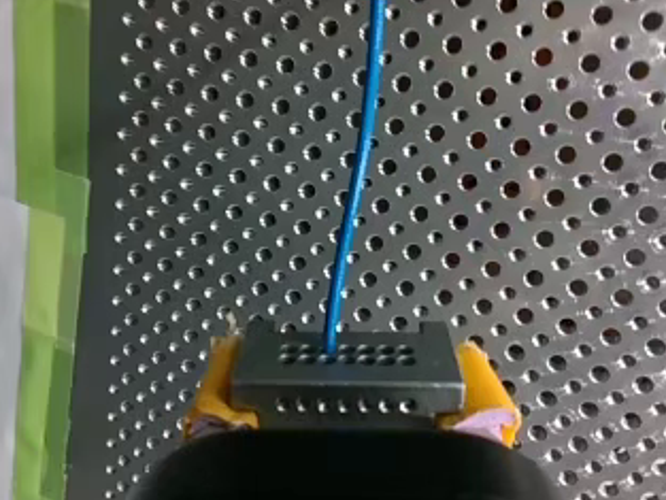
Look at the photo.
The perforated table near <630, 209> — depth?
0.290 m

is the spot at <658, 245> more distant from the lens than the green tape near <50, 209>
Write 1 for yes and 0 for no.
0

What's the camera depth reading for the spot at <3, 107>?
0.381 m

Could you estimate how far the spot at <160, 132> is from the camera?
0.353 m

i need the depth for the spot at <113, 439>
0.416 m

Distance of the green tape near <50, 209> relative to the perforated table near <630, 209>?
0.320 m

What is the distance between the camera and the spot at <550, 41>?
0.285 m

